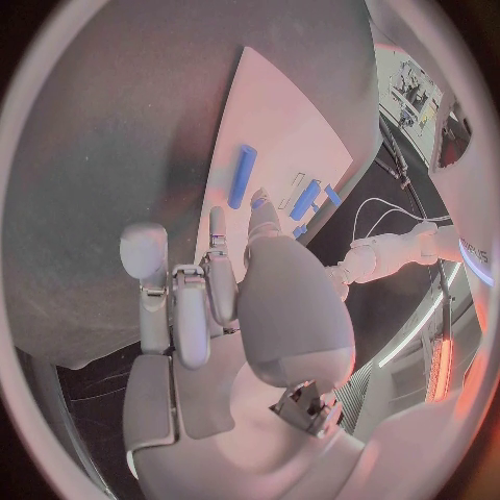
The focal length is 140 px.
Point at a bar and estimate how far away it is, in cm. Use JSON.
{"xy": [242, 175], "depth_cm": 11.1}
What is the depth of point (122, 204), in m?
0.076
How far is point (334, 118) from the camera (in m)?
0.136
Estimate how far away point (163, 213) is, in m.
0.108
